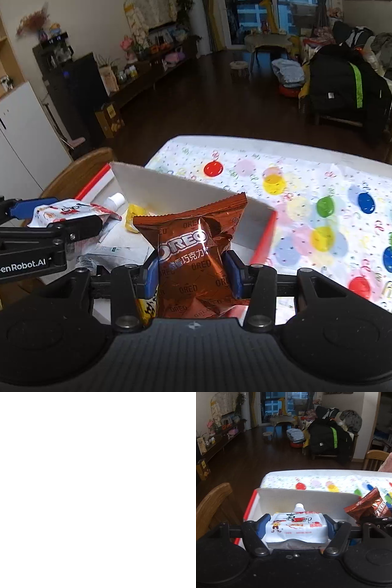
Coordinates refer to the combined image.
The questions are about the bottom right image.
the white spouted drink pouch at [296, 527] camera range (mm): 121
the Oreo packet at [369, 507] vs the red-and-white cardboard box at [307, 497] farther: red-and-white cardboard box
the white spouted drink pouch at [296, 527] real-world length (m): 0.066
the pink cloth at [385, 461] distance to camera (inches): 31.5
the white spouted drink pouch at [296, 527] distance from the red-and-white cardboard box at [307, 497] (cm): 18.5
